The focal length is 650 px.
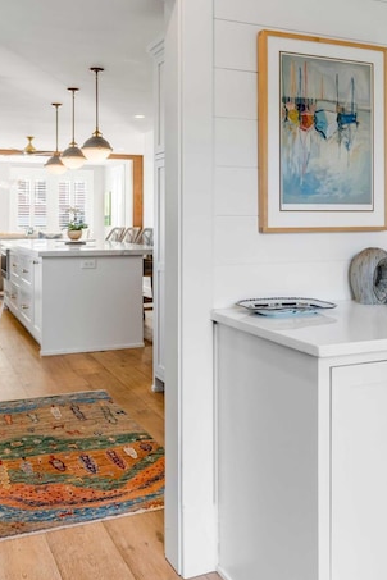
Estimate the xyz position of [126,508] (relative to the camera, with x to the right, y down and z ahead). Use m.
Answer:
(-0.28, 0.90, 2.82)

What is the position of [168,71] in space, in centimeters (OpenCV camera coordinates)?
(-9, -77, 219)

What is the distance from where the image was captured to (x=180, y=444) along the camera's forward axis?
88.7 inches

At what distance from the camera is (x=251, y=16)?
86.3 inches

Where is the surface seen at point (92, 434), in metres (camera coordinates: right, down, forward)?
(-0.56, 0.78, 3.71)

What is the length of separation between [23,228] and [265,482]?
12643 millimetres

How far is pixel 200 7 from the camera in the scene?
209cm

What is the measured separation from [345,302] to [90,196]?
12.3 m

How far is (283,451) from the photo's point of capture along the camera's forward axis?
187 centimetres

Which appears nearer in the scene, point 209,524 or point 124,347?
point 209,524

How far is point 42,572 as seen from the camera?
7.71 feet

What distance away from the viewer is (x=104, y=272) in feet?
18.6

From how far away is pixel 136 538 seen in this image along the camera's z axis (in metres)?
2.58

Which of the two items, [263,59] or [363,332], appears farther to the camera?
[263,59]

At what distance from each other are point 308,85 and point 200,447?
1337 mm

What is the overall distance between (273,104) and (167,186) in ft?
1.57

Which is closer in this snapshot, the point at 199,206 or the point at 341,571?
the point at 341,571

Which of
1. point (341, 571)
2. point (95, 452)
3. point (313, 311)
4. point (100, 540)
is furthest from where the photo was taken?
point (95, 452)

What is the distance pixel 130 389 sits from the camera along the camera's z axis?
4594 millimetres

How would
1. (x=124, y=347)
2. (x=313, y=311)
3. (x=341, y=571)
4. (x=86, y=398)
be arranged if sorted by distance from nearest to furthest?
(x=341, y=571), (x=313, y=311), (x=86, y=398), (x=124, y=347)

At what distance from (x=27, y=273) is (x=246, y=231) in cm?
465

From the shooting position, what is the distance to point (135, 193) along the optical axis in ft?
40.6

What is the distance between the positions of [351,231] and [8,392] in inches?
117
